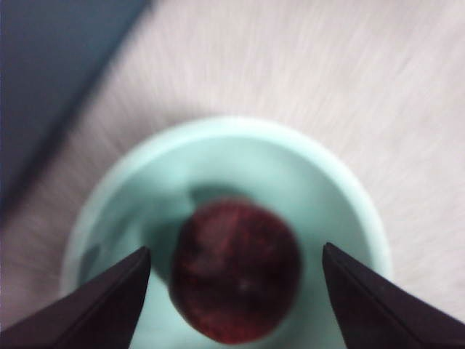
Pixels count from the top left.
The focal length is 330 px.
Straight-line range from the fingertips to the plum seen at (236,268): 0.2 inches.
